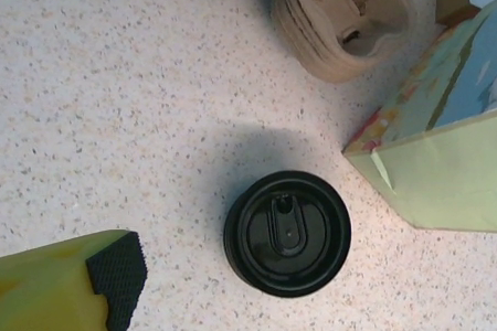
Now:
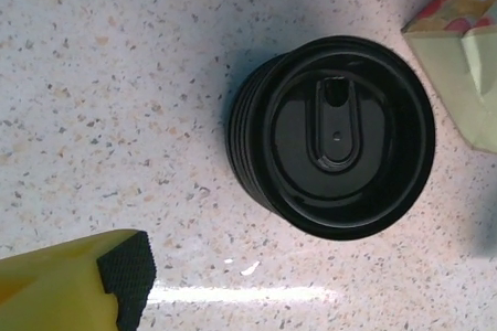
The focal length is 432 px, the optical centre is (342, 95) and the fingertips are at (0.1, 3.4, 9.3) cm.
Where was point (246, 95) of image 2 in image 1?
[230, 214]
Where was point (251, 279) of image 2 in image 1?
out of view
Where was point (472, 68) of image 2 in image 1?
[381, 173]
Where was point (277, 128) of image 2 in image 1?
[250, 232]
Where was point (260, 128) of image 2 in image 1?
[236, 233]
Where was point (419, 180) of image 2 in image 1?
[342, 253]
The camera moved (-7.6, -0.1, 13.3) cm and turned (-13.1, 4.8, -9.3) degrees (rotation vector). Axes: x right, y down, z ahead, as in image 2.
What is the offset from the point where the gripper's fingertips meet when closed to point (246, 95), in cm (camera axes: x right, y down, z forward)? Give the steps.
Same point in image 1: (230, 214)
Lens distortion: small
With the camera's turn undone = (230, 214) rotated by (13.1, -4.8, 9.3) degrees = (185, 92)
Shift in x = 185 - 246 = -61 px
Pixels from centre = 185 - 342 = -157 px
Depth = (focal length × move right - pixels from centre × move ahead) / shift = (432 × (-7.6) - (-157) × 13.3) / (-61) = (-3283.2 - (-2088.1)) / (-61) = -1195.1 / (-61) = 19.6 cm
Right of the camera = (x - centre x) × depth / focal length = (246 - 342) × 19.6 / 432 = -4.4 cm
Down from the camera = (y - centre y) × depth / focal length = (95 - 95) × 19.6 / 432 = 0.0 cm
Offset = (right, down, depth) - fingertips = (-4.4, 0.0, 19.6) - (0.1, 3.4, 9.3) = (-4.5, -3.4, 10.3) cm
Between the fingers? no
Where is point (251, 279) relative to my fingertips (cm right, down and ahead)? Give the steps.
Same point in image 1: out of view, so can't triangulate
Depth by eye ≈ 24.3 cm
Right of the camera ≈ -5.2 cm
Down from the camera ≈ 10.5 cm
Offset = (right, down, depth) - fingertips = (-5.2, 10.5, 24.3) - (0.1, 3.4, 9.3) = (-5.3, 7.1, 15.0) cm
Between the fingers? no
